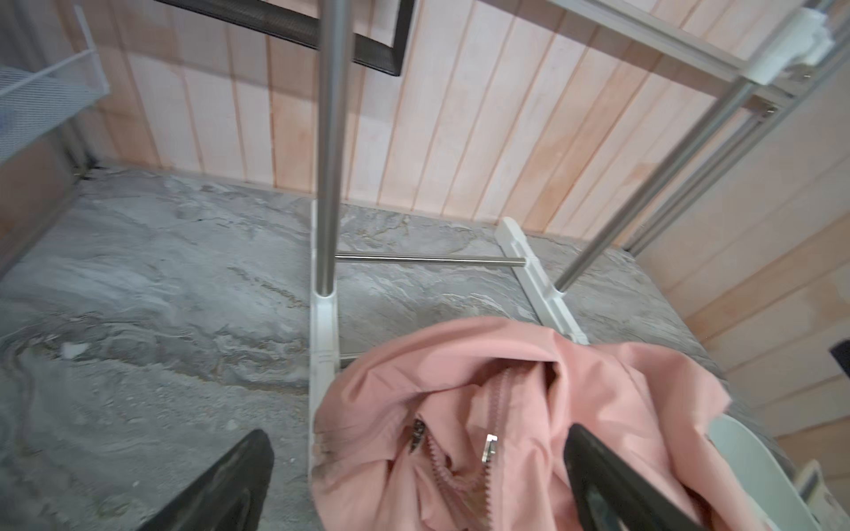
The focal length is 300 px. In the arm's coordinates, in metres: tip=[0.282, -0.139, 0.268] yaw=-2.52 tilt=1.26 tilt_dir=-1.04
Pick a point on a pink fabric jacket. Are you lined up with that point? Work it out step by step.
Pink fabric jacket: pixel (476, 377)
Going straight down, the gripper lands at: (355, 517)
Gap right in the picture ≈ 0.075 m
Gap up in the picture ≈ 0.077 m
Picture right, in the arm's axes = (cos(yaw), sin(yaw)) = (cos(-2.52), sin(-2.52)) = (-0.813, -0.582)
Picture up, in the arm's axes = (-sin(yaw), cos(yaw)) = (0.582, -0.813)
Move = gap right · picture right + gap up · picture up = 0.075 · (-0.813, -0.582) + 0.077 · (0.582, -0.813) = (-0.016, -0.106) m
Goal = tip + move = (0.282, -0.139) + (-0.016, -0.106) = (0.266, -0.245) m
Length of the move = √((-0.016)² + (-0.106)²) = 0.107 m
Lined up (within 0.02 m)? 0.107 ≥ 0.02, so no
